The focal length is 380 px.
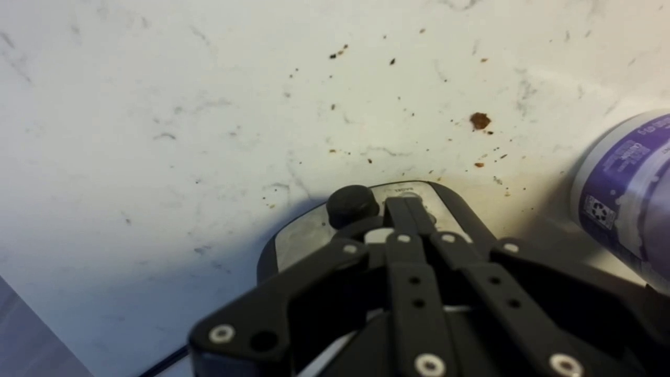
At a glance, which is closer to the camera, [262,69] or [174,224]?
[262,69]

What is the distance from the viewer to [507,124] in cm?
25.1

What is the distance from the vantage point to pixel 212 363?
0.263ft

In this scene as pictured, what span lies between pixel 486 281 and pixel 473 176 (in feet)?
0.599

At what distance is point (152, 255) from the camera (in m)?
0.248

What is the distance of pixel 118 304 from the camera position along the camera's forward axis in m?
0.263

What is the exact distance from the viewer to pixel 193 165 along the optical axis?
22.3 cm

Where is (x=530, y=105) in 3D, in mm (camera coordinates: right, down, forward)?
(124, -54, 247)

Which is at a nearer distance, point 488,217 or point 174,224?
point 174,224

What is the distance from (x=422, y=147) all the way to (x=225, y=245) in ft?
0.473

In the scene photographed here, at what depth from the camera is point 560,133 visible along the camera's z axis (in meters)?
0.263

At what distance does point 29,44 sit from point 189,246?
0.136 metres

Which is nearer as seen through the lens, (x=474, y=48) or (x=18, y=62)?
(x=18, y=62)

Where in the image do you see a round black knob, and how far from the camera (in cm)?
(352, 203), 20.9 cm

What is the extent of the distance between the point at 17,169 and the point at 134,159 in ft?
0.192

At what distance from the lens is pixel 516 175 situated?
0.895ft

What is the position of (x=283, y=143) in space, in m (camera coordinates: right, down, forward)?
(-0.032, -0.027, 0.227)

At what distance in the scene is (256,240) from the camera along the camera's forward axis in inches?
10.15
